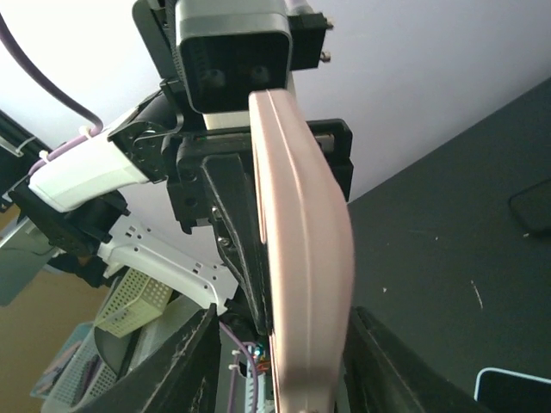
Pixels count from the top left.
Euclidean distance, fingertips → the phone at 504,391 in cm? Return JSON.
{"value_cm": 36.5}
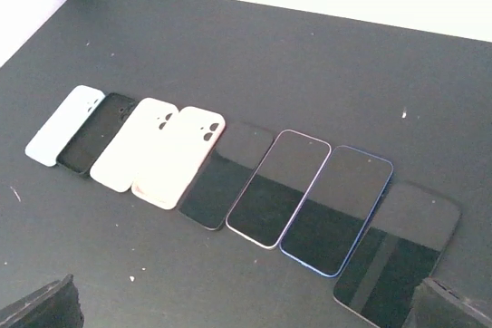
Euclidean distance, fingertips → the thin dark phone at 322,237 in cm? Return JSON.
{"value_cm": 30.1}
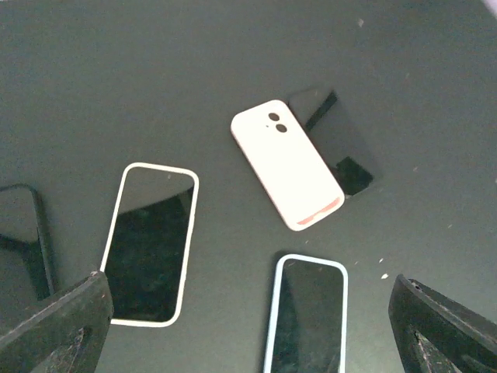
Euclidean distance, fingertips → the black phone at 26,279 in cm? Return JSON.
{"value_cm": 25.5}
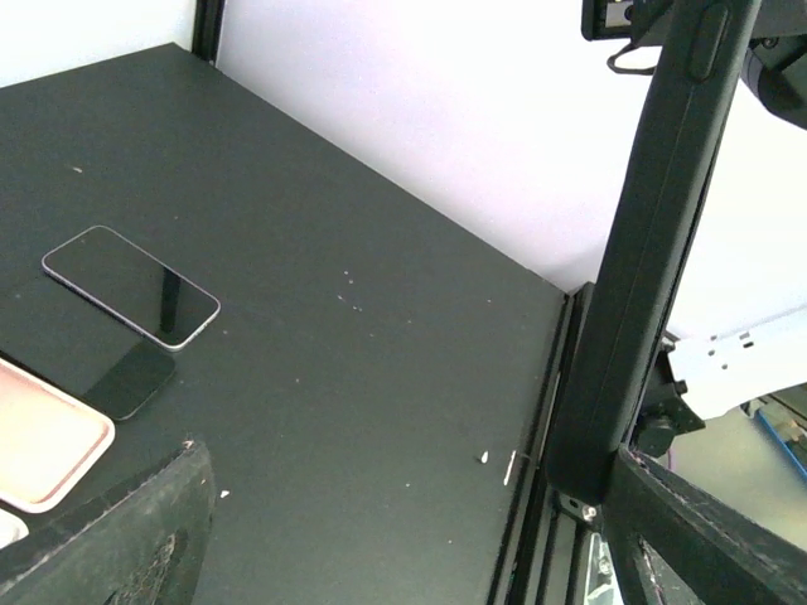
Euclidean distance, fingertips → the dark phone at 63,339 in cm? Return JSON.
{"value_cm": 41.7}
